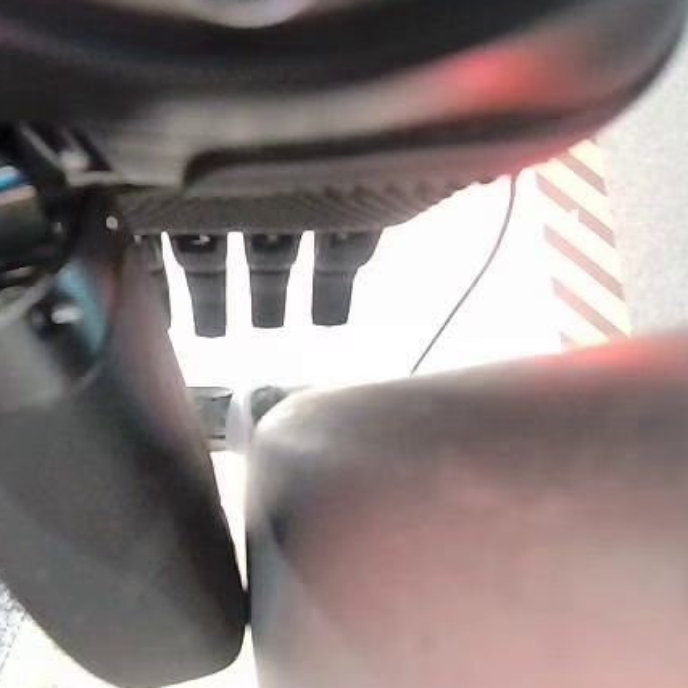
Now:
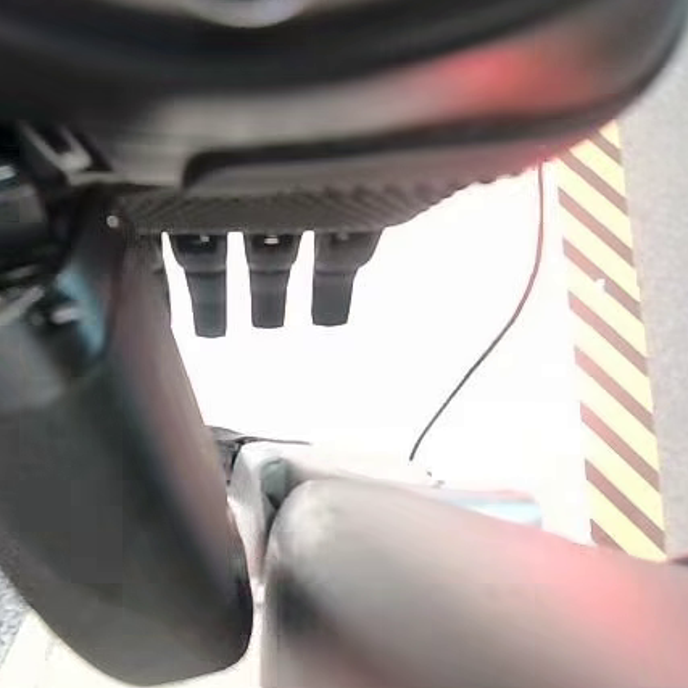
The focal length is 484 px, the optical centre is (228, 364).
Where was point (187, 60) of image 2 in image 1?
on the gripper
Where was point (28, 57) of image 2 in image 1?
on the gripper
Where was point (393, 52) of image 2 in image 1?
on the gripper
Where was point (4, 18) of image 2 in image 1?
on the gripper
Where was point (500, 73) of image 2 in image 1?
on the gripper
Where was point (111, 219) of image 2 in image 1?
on the gripper
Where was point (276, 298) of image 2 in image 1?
on the gripper
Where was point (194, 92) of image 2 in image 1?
on the gripper
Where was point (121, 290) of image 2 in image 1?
on the gripper
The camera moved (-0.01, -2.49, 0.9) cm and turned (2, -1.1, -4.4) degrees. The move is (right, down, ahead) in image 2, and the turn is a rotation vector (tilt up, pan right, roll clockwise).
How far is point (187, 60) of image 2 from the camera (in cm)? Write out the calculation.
Same point in image 1: it moves with the camera, so can't triangulate
Depth by eye ≈ 5.0 cm
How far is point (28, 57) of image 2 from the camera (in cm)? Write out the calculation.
Same point in image 1: it moves with the camera, so can't triangulate
Depth by eye ≈ 4.9 cm
